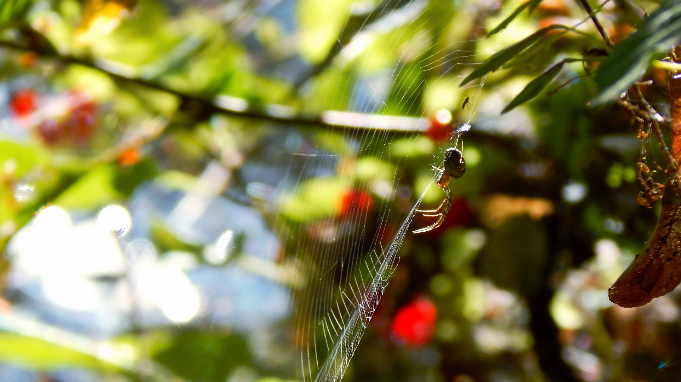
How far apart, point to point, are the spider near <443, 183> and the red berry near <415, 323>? Around 56 millimetres, point to point.
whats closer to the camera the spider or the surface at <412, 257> The spider is the nearer one.
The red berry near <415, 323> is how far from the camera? Maybe 145 millimetres.
